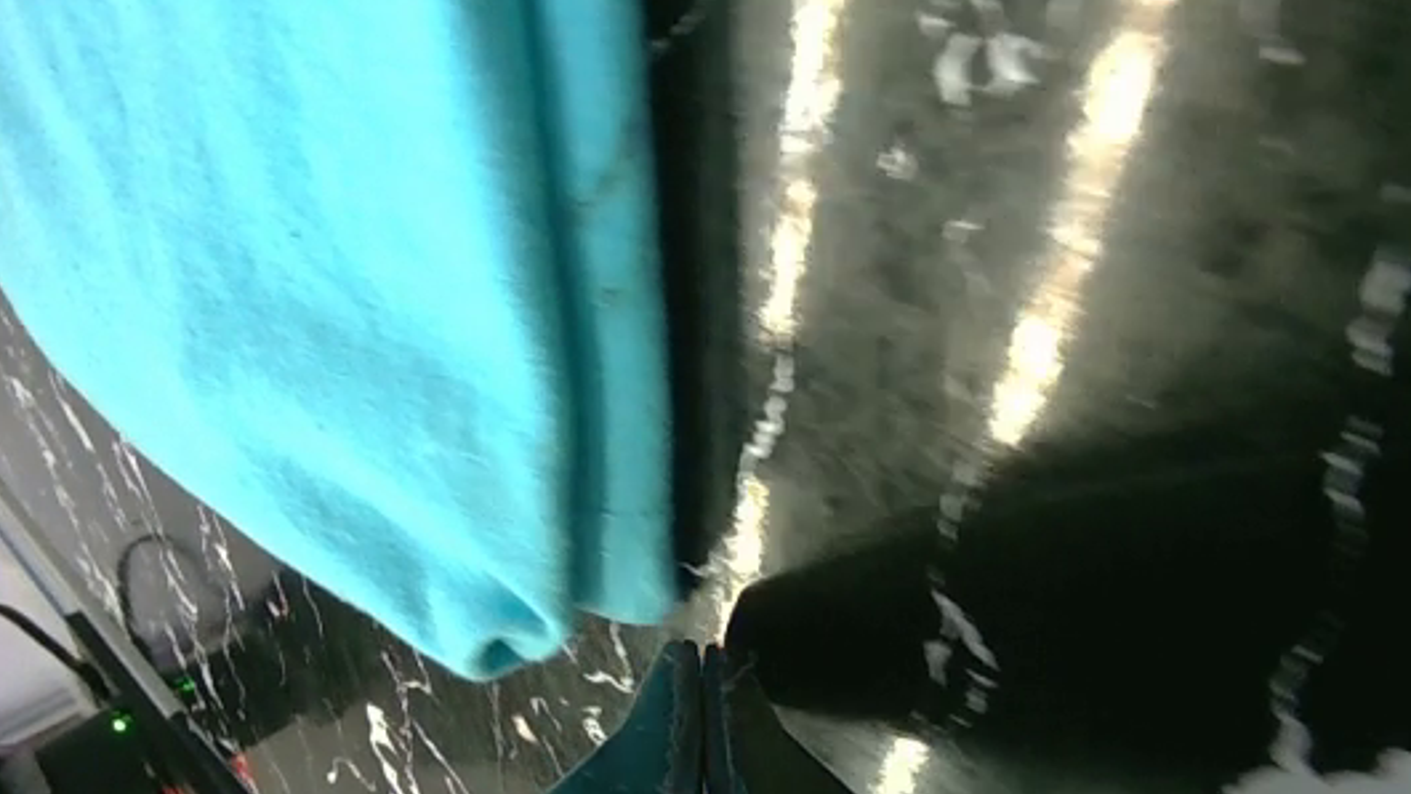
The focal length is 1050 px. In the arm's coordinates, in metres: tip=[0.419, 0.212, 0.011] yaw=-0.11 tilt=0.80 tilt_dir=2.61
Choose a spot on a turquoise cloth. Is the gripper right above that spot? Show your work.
Turquoise cloth: at (294, 142)
Where the gripper would land: (722, 651)
Error right in the image ≈ -0.042 m
Error up in the image ≈ 0.070 m
Image right, in the arm's axes = (cos(yaw), sin(yaw)) = (cos(-0.11), sin(-0.11)) = (0.994, -0.110)
Image up, in the arm's axes = (-sin(yaw), cos(yaw)) = (0.110, 0.994)
Move = error right · image right + error up · image up = -0.042 · (0.994, -0.110) + 0.070 · (0.110, 0.994) = (-0.034, 0.074) m
New position = tip + move = (0.419, 0.212) + (-0.034, 0.074) = (0.385, 0.286) m
Length of the move = √((-0.034)² + 0.074²) = 0.081 m
Lined up (within 0.02 m)? 0.081 ≥ 0.02, so no
